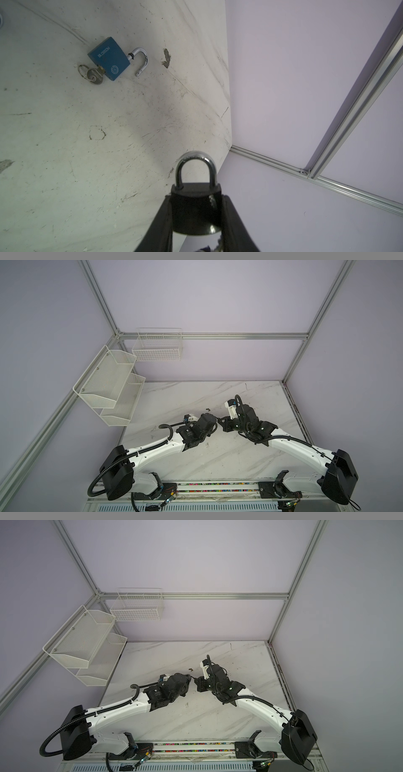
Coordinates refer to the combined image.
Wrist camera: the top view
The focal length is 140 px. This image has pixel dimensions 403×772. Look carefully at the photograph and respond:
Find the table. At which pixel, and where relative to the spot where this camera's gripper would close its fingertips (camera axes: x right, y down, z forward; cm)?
[65,153], offset (-16.2, -1.8, 8.0)

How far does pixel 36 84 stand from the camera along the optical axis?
0.14 meters

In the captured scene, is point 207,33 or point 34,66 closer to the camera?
point 34,66

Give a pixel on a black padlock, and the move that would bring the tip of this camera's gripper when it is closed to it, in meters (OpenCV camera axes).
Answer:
[196, 209], offset (0.000, -0.004, -0.011)

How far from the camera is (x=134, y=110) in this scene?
0.24 metres

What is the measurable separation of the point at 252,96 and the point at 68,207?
0.59m

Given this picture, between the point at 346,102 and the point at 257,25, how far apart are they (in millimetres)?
338

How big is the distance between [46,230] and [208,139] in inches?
16.53

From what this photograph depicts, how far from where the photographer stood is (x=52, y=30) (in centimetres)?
14.2

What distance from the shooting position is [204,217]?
0.275ft

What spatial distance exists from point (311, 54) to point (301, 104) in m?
0.16

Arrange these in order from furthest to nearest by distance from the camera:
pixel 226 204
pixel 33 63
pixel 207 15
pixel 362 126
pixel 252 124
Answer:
pixel 252 124, pixel 362 126, pixel 207 15, pixel 33 63, pixel 226 204

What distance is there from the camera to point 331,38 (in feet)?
1.16

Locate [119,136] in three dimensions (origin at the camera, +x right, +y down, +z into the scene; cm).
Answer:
(-12.6, 1.8, 22.8)

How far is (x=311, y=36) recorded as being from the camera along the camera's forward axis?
36.9 cm

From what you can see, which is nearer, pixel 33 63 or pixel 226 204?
pixel 226 204

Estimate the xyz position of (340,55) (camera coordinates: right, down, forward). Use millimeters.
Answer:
(366, -165, 363)

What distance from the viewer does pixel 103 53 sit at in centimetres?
17.2

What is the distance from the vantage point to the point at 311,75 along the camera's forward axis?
0.42m
